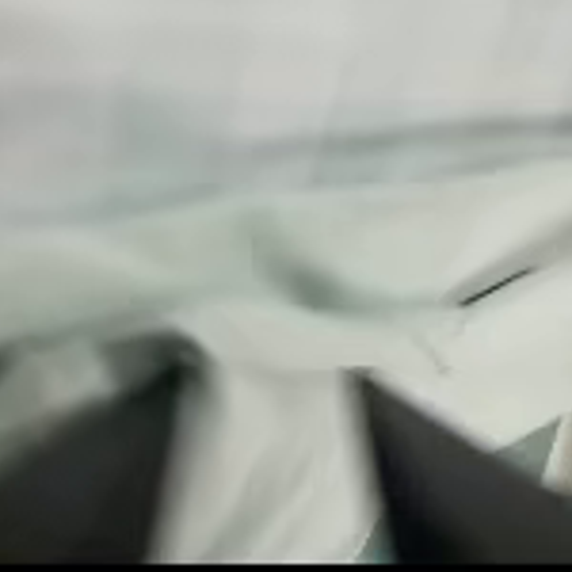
In the actual world, point (127,299) is how far from point (261,9)? Answer: 8.1 cm
Work out whether point (295,5) or point (375,200) is the more distant one. Answer: point (375,200)
Give me the difference in range between point (451,93) and point (36,143), the first being farther. Answer: 11.1 cm
How far does point (261,9) lie from the point of view of this shot? Answer: 22.7 cm
i need the depth for point (127,299) Answer: 23.7 cm
Looking at this photo, what's the depth of point (131,5)? Answer: 19.8 cm
How far would I have to move to get from point (295,5) to point (131,5) in a straight line? Answer: 5.3 cm
